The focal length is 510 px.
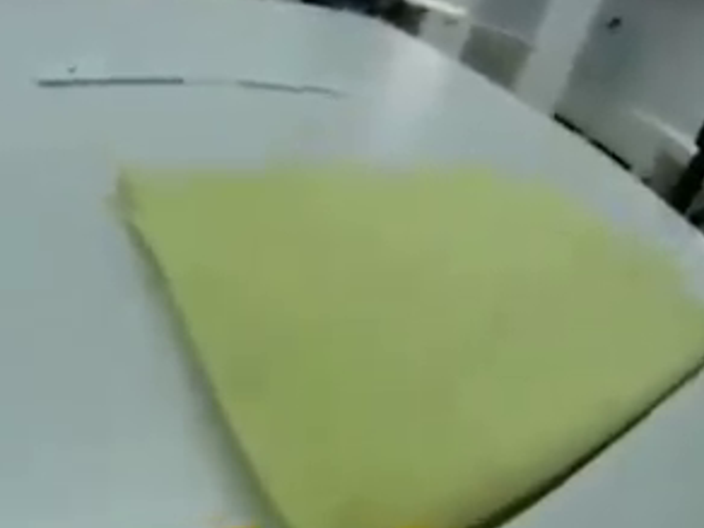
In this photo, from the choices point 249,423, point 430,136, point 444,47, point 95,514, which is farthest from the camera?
point 444,47

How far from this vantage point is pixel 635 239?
430 millimetres

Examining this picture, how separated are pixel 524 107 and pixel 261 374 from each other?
73.2cm

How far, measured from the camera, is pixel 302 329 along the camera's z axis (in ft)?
0.645

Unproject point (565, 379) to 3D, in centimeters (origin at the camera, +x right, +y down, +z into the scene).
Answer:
(10.0, 5.2, 22.1)

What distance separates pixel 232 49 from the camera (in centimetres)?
53.3

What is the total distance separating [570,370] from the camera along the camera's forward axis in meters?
0.228

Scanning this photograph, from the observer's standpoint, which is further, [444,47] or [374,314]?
[444,47]

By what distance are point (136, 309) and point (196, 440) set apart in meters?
0.061

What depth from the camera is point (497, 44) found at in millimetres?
3775

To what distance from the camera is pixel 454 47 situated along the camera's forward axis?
2960mm

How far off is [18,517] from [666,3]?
5.455 meters

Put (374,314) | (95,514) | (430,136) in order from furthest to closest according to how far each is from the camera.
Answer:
(430,136)
(374,314)
(95,514)

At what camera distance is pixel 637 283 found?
345 millimetres

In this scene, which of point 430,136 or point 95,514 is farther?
point 430,136

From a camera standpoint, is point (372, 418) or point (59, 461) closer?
point (59, 461)

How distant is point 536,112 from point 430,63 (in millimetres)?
190

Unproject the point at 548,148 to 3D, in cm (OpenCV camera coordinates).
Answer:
(24.4, -14.7, 59.5)

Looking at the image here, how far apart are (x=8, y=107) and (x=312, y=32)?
0.537m

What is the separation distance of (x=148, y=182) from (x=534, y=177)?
1.153ft

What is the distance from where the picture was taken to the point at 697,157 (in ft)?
2.422

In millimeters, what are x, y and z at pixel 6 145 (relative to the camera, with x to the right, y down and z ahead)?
(-203, -76, 249)

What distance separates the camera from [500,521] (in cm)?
15.2
